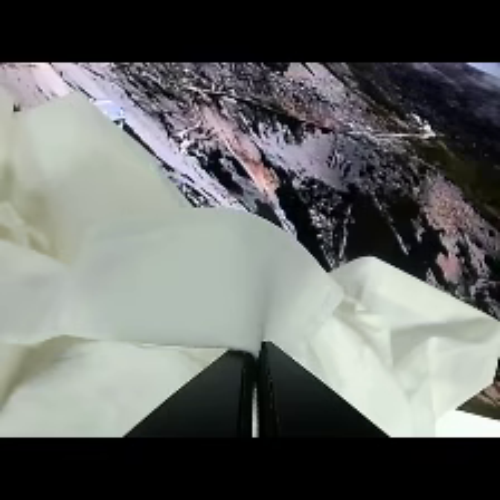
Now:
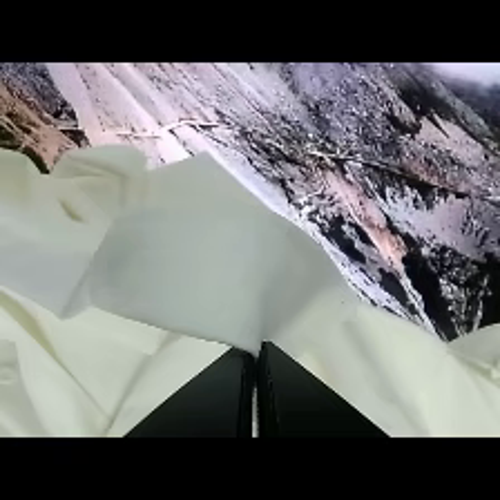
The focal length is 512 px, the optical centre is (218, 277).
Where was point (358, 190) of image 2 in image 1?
[233, 125]
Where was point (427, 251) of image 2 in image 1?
[297, 183]
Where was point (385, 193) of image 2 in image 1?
[258, 128]
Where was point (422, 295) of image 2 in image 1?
[295, 225]
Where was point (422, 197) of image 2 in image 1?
[292, 132]
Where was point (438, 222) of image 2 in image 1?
[307, 155]
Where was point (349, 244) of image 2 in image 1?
[227, 177]
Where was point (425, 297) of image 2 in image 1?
[297, 227]
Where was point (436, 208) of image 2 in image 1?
[304, 143]
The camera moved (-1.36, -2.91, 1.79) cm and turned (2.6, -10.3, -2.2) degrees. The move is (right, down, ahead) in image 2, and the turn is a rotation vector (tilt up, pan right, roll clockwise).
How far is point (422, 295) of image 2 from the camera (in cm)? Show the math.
Match in image 1: (295, 225)
Lens distortion: small
Corrected for the turn = (295, 225) rotated by (-2.6, 10.3, 2.2) degrees = (394, 252)
Shift in y = 252 − 295 = -43 px
Pixels from centre = 252 − 277 = -25 px
Depth = (focal length × move down − pixels from centre × move ahead) ÷ shift = (512 × (-2.91) − (-25) × 1.79) ÷ (-43) = (-1489.92 − (-44.75)) ÷ (-43) = -1445.17 ÷ (-43) = 33.6 cm
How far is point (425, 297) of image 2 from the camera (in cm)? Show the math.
Match in image 1: (297, 227)
Lens distortion: small
Corrected for the turn = (297, 227) rotated by (-2.6, 10.3, 2.2) degrees = (396, 254)
Shift in y = 254 − 297 = -43 px
Pixels from centre = 254 − 277 = -23 px
Depth = (focal length × move down − pixels from centre × move ahead) ÷ shift = (512 × (-2.91) − (-23) × 1.79) ÷ (-43) = (-1489.92 − (-41.17)) ÷ (-43) = -1448.75 ÷ (-43) = 33.7 cm
